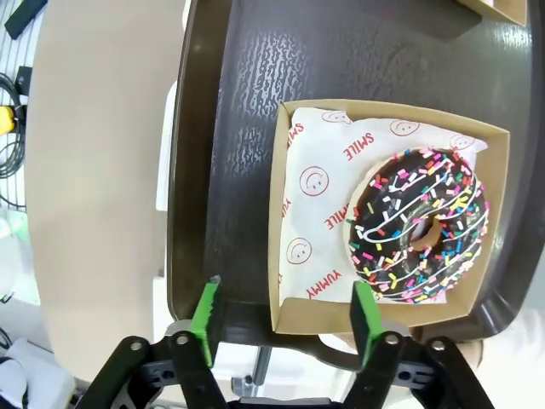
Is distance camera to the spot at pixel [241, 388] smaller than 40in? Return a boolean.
True

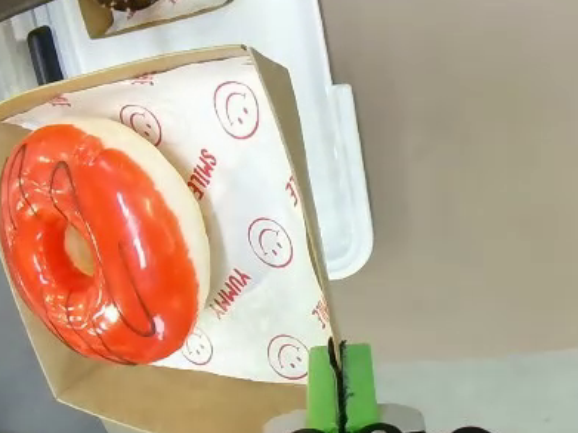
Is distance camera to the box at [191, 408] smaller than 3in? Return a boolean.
False

